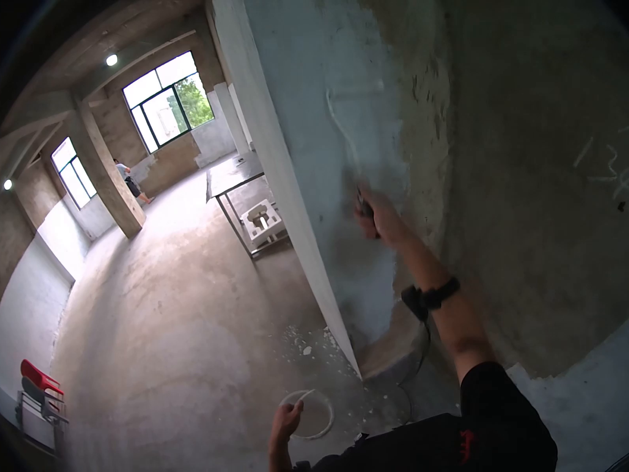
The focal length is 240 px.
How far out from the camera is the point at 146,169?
5413 mm

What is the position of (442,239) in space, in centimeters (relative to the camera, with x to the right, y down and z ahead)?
(44.9, 0.9, 77.1)

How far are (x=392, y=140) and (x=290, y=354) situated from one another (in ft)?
5.455

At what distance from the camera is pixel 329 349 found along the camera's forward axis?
161.9cm

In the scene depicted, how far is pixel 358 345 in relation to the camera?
95.2cm

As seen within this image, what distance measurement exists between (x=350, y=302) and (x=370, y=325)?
230 millimetres

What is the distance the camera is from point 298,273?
2.161 meters

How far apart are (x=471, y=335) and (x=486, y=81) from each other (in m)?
0.546

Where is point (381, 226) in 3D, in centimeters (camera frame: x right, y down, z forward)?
(11.2, -1.6, 39.4)

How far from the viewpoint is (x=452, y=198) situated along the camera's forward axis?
25.50 inches

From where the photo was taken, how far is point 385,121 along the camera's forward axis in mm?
435

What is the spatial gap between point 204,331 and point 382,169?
6.892 feet

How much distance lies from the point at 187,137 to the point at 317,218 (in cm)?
661.5

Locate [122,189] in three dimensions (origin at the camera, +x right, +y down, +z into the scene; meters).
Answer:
(-3.849, -0.995, 3.649)

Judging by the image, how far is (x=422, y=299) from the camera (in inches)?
15.80

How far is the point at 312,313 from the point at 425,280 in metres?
1.638

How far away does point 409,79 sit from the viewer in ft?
1.294

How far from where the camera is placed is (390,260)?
0.673m
